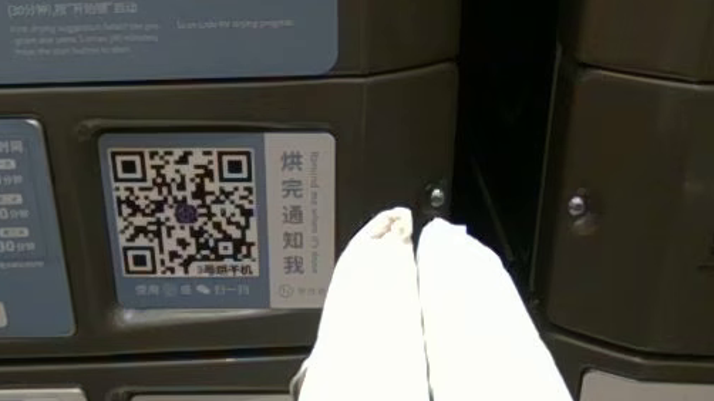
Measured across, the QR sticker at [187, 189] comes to six centimetres.
